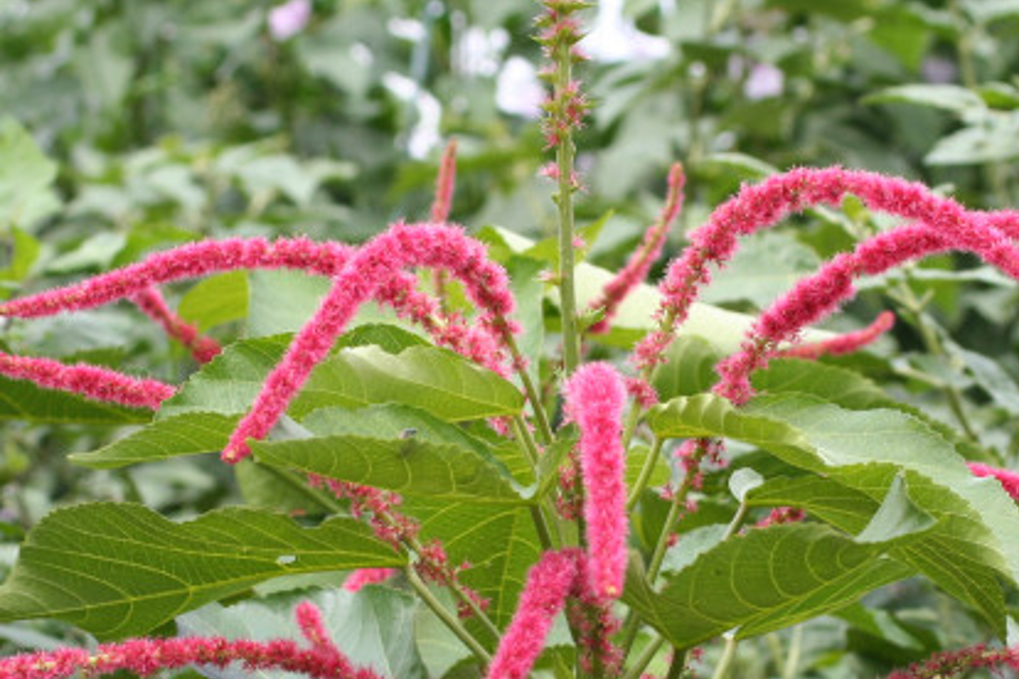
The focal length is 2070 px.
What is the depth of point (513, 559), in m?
0.824
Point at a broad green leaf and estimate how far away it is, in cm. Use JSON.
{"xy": [872, 471], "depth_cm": 70.7}
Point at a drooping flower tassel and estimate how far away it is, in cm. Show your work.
Position in the image: (601, 473)
Edge pixels: (594, 362), (611, 601)
Size in the image = sqrt((611 - 594)**2 + (601 - 362)**2) = 240 px
Physical size ~ 7.7 cm
Distance = focal length * physical size / size in the image = 2070 * 7.7 / 240 = 66.4 cm
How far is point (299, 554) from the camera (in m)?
0.753
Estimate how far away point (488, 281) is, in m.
0.734
